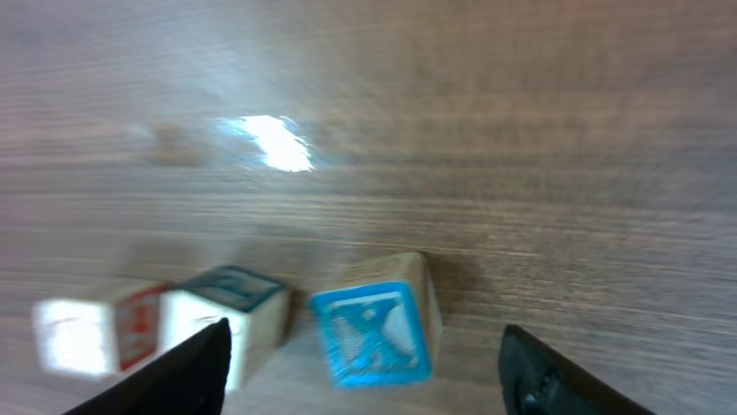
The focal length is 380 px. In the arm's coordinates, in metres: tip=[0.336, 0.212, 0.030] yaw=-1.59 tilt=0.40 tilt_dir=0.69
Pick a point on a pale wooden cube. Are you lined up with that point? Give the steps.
Pale wooden cube: at (96, 324)
Going straight down, the gripper lands at: (375, 324)
Gap right in the image ~ -0.108 m
Gap up in the image ~ -0.016 m
Image right, in the arm's axes = (cos(yaw), sin(yaw)) = (cos(-1.59), sin(-1.59)) = (-0.019, -1.000)
Image up, in the arm's axes = (-sin(yaw), cos(yaw)) = (1.000, -0.019)
Move = gap right * image right + gap up * image up = -0.108 * (-0.019, -1.000) + (-0.016) * (1.000, -0.019) = (-0.014, 0.108) m
Goal = tip + move = (0.336, 0.212) + (-0.014, 0.108) = (0.322, 0.320) m
Length of the move = sqrt((-0.014)**2 + 0.108**2) = 0.109 m
Lined up (within 0.02 m)? 0.109 >= 0.02, so no
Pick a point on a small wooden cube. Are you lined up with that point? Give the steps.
Small wooden cube: at (232, 293)
Going straight down, the gripper lands at: (375, 324)
Gap right in the image ~ -0.055 m
Gap up in the image ~ -0.001 m
Image right, in the arm's axes = (cos(yaw), sin(yaw)) = (cos(-1.59), sin(-1.59)) = (-0.019, -1.000)
Image up, in the arm's axes = (-sin(yaw), cos(yaw)) = (1.000, -0.019)
Move = gap right * image right + gap up * image up = -0.055 * (-0.019, -1.000) + (-0.001) * (1.000, -0.019) = (0.000, 0.055) m
Goal = tip + move = (0.336, 0.212) + (0.000, 0.055) = (0.336, 0.267) m
Length of the move = sqrt(0.000**2 + 0.055**2) = 0.055 m
Lined up (within 0.02 m)? 0.055 >= 0.02, so no
